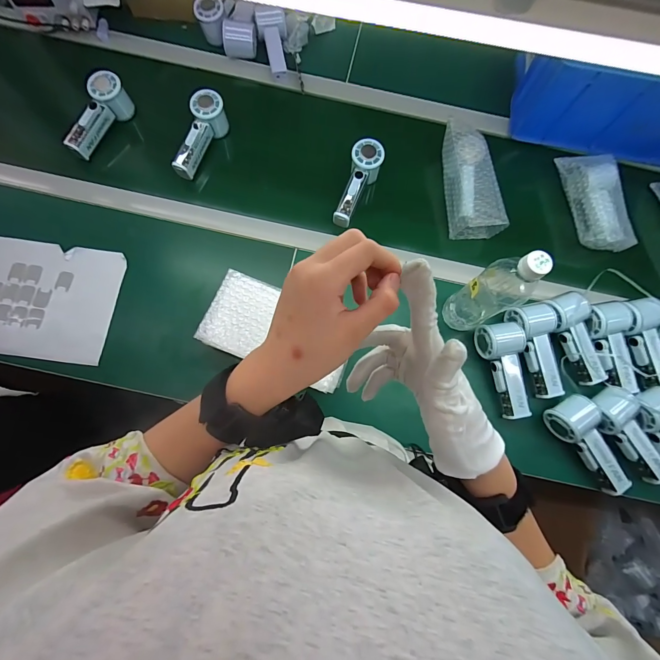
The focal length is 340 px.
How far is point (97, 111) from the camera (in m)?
0.59
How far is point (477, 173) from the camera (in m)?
0.59
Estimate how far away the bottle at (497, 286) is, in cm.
48.8
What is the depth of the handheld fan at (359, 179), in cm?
61.5
